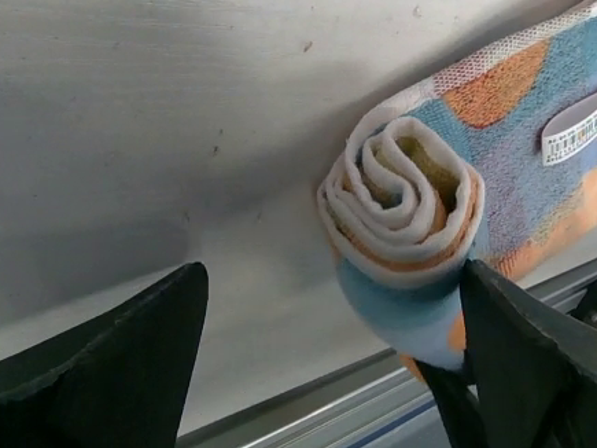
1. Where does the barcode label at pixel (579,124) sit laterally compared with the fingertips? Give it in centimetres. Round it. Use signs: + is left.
-9
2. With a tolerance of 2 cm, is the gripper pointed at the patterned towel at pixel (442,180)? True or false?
false
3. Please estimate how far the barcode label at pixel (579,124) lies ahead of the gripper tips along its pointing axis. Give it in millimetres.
66
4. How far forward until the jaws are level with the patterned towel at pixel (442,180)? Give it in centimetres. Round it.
2
